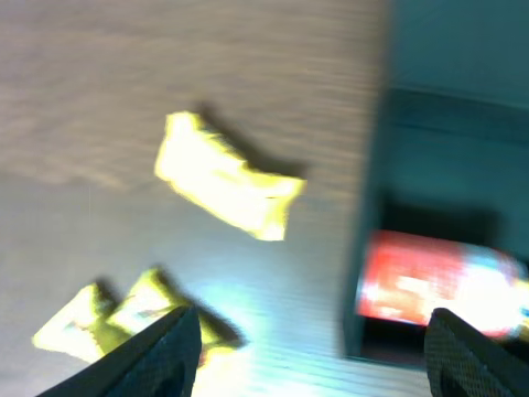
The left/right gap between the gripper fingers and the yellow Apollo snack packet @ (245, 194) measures 5.1 centimeters to the left.
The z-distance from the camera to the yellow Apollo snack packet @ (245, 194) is 28.3 centimeters.
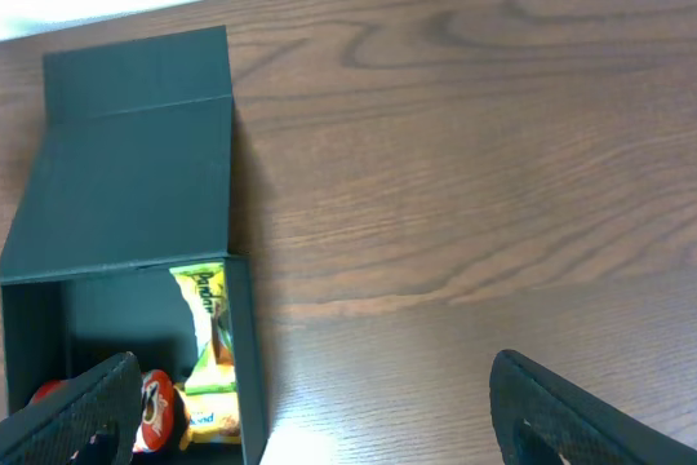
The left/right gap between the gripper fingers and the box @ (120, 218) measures 16.6 centimeters to the left.
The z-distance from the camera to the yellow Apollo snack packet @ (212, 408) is 37.5 centimeters.
